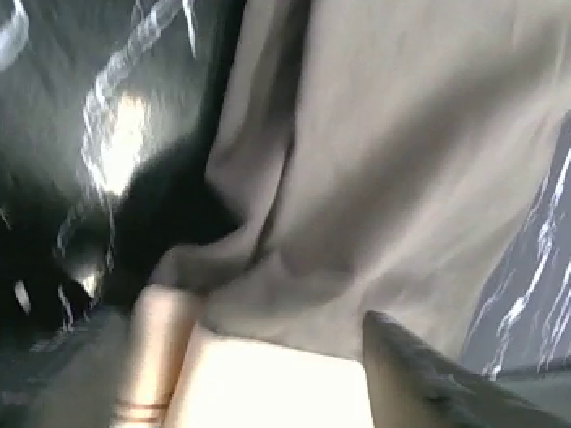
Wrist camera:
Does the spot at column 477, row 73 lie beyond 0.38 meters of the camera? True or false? false
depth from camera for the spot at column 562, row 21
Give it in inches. 8.9 inches
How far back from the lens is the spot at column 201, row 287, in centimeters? 15.6 centimeters
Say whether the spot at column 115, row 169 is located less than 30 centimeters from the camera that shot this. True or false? true
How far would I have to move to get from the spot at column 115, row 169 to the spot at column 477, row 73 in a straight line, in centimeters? 12.5 centimeters
